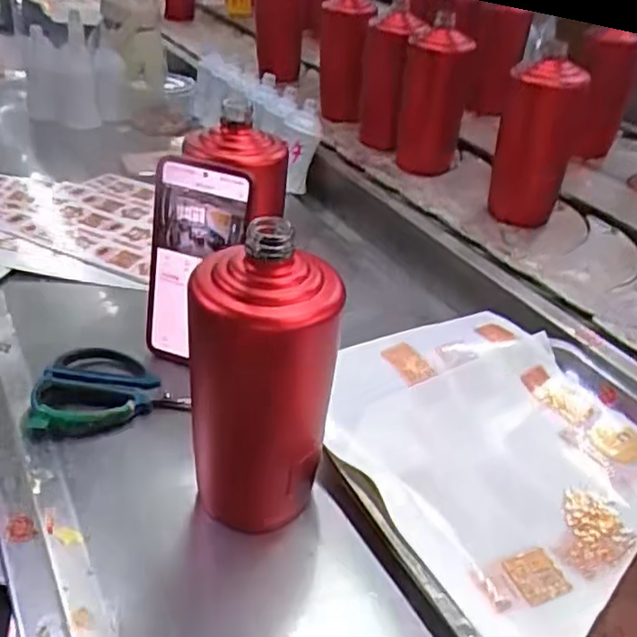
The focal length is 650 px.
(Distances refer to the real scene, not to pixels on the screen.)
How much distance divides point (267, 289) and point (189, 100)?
844 millimetres

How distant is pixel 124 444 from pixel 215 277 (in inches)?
7.48

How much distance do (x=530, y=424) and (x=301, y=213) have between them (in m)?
0.438

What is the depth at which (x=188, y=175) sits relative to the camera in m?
0.488

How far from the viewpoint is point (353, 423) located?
1.541 feet

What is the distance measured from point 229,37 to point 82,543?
1388 millimetres

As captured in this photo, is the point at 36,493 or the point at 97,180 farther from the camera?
the point at 97,180

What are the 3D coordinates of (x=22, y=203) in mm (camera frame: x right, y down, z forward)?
(-342, -134, 748)

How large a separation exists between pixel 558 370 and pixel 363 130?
605mm

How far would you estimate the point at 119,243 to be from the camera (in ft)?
2.303

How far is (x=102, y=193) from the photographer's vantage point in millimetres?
795

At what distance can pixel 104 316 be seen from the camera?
25.34 inches

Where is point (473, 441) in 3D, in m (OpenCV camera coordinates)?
(0.115, 0.092, 0.481)

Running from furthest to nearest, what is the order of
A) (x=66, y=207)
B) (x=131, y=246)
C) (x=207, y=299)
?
(x=66, y=207)
(x=131, y=246)
(x=207, y=299)

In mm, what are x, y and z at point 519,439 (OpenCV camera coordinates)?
(153, 92, 492)

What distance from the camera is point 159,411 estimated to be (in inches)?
19.61

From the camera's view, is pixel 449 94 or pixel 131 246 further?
pixel 449 94

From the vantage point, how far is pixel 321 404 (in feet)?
1.241

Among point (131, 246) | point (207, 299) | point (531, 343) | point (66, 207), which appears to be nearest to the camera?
point (207, 299)

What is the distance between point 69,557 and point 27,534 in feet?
0.103

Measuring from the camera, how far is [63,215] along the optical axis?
2.474 feet

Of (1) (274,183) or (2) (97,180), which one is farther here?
(2) (97,180)

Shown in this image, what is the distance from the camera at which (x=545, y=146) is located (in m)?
0.756
